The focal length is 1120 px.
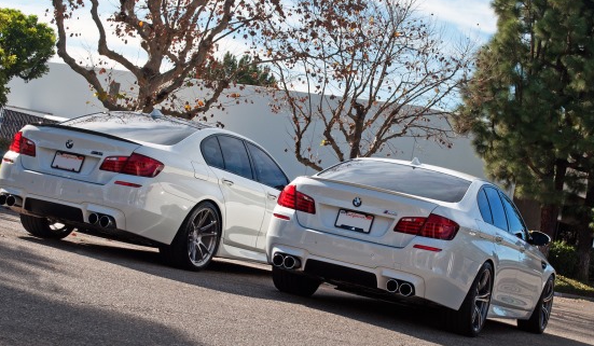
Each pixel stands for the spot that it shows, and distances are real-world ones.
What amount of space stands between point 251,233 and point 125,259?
4.97ft

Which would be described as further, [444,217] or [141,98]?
[141,98]

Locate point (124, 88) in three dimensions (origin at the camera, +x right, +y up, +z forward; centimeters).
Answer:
(-698, 340, 4536)

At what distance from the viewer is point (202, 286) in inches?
391

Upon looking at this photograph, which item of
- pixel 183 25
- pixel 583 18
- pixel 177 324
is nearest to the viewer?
pixel 177 324

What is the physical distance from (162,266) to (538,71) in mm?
25175

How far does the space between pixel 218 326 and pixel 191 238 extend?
3.78m

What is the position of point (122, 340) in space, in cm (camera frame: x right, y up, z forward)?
(-100, -96, 644)

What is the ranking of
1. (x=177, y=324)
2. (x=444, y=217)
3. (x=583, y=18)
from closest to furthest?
(x=177, y=324)
(x=444, y=217)
(x=583, y=18)

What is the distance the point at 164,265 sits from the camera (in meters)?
11.4

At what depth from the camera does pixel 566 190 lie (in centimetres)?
3483

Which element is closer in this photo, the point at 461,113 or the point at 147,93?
the point at 147,93

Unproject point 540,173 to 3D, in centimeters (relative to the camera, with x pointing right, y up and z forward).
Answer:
(749, 0, 3457)

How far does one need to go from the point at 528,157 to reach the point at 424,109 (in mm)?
4619

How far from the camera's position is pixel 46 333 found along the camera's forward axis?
6.25m

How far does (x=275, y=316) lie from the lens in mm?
8730

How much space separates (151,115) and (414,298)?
398 cm

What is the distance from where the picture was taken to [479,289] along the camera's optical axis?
33.3 ft

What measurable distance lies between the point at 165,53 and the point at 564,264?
16895 mm

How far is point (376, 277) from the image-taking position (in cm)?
951

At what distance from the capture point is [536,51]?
3509 centimetres

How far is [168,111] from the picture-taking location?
26.1 metres

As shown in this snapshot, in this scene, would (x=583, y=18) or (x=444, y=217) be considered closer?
(x=444, y=217)
